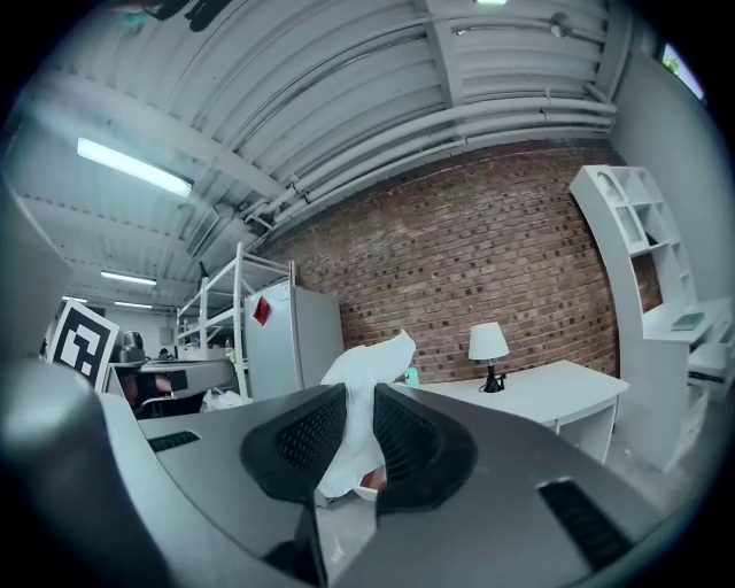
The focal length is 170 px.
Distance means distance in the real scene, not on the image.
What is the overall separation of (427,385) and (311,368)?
2.506 ft

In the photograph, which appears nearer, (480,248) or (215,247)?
(480,248)

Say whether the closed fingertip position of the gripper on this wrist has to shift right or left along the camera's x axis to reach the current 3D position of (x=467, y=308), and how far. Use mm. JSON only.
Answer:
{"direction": "right", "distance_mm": 688}

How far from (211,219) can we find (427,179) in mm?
2290

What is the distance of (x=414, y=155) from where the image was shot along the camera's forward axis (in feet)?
3.89

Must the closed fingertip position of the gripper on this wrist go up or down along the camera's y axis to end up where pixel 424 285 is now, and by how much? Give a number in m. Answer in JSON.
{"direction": "up", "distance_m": 0.142}

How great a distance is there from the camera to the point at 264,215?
1.64m

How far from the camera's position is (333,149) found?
54.20 inches

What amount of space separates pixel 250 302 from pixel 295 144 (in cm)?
147.7

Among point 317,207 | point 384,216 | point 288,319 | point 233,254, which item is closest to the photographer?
point 288,319

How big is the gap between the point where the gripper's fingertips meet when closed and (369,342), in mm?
1251

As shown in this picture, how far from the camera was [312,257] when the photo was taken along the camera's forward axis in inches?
66.38

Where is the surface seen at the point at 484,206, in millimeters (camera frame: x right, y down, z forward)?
(890, -691, 1073)

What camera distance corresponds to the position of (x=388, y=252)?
135.2 cm

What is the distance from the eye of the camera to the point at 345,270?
150.1 centimetres

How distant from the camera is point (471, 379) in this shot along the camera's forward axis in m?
0.98

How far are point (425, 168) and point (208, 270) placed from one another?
342.4cm

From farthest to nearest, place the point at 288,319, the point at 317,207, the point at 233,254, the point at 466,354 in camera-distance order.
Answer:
the point at 233,254 > the point at 317,207 > the point at 466,354 > the point at 288,319

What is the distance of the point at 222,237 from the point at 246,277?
3.043 ft

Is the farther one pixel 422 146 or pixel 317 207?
pixel 317 207

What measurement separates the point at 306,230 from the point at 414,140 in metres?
1.36

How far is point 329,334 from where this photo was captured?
1200 mm

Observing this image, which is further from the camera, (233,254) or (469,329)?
(233,254)

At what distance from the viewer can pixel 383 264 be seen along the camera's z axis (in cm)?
135.8

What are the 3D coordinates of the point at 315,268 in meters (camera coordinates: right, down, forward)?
(-0.494, -0.290, 1.652)

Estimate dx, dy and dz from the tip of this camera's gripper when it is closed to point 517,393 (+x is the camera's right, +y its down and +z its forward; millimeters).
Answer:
(724, 399, 499)

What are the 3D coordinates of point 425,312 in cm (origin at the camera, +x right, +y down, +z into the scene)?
(41.7, 10.6, 117.6)
